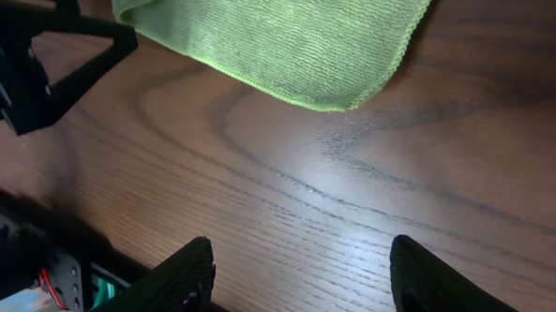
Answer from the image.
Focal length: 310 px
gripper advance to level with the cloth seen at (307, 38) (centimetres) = 12
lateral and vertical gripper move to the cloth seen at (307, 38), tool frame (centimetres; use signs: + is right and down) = [1, -6]
